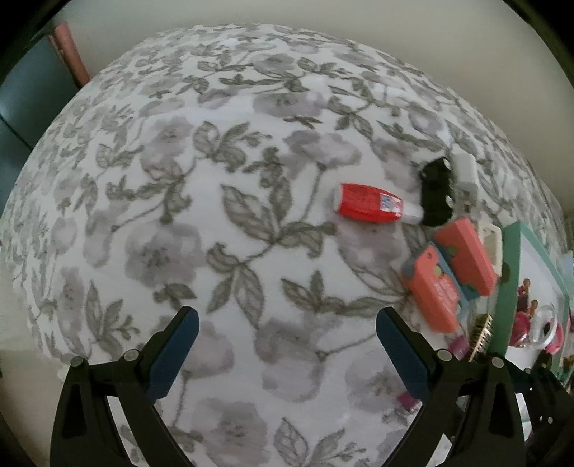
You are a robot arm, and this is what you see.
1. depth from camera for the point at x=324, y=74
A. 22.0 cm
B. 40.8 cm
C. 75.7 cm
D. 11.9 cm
A
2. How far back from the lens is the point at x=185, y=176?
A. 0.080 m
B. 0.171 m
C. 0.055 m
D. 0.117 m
B
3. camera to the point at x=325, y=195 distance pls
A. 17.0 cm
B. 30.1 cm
A
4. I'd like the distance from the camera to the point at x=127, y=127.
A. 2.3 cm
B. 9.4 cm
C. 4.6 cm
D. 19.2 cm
D
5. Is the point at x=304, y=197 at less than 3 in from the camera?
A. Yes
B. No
B
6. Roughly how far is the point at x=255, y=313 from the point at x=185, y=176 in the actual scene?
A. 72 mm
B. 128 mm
B
